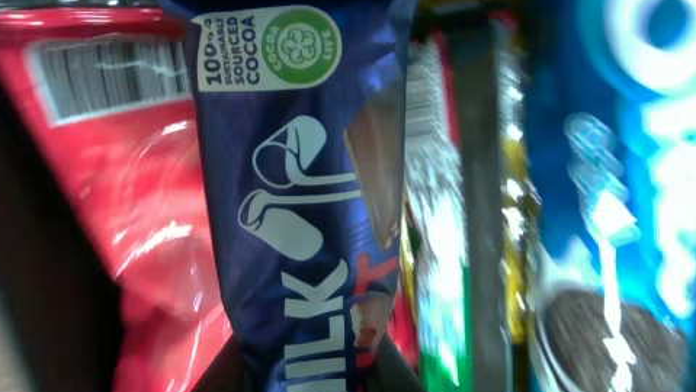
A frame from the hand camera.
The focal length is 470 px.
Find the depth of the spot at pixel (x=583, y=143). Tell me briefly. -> From where the picture was taken, the spot at pixel (x=583, y=143) is about 12.1 cm away.
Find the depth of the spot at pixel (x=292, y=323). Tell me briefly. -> From where the picture was taken, the spot at pixel (x=292, y=323) is about 7.2 cm away.
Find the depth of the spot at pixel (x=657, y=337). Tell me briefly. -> From where the picture was taken, the spot at pixel (x=657, y=337) is about 13.1 cm away.
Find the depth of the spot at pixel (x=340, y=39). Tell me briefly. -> From where the picture was taken, the spot at pixel (x=340, y=39) is about 6.2 cm away.
